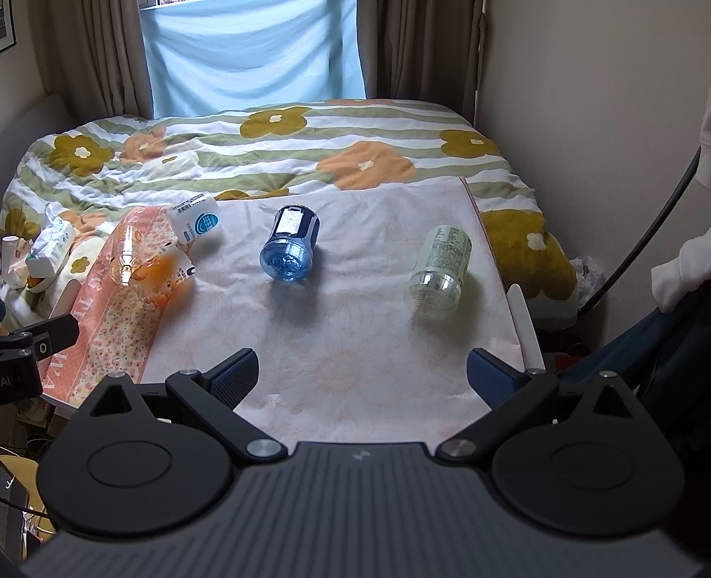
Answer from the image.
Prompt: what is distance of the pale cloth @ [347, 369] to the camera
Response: around 0.337 metres

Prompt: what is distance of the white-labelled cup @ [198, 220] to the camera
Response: around 0.442 metres

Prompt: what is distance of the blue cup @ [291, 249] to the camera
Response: around 0.383 metres

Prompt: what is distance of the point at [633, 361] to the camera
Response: around 0.298 metres

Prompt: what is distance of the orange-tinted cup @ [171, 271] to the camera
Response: around 0.372 metres

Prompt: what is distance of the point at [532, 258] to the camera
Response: around 0.587 metres

